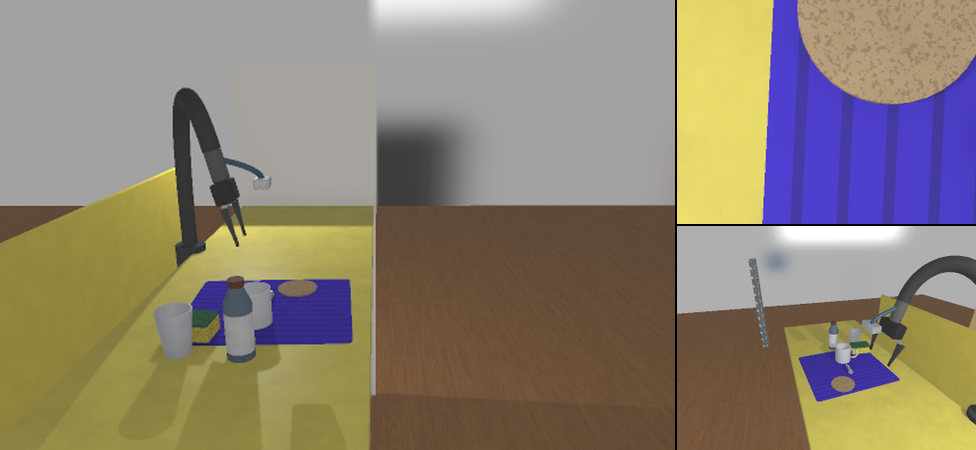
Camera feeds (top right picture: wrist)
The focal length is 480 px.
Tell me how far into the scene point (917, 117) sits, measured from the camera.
247 mm
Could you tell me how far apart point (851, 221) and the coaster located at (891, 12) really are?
107 mm
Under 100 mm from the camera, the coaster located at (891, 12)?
no
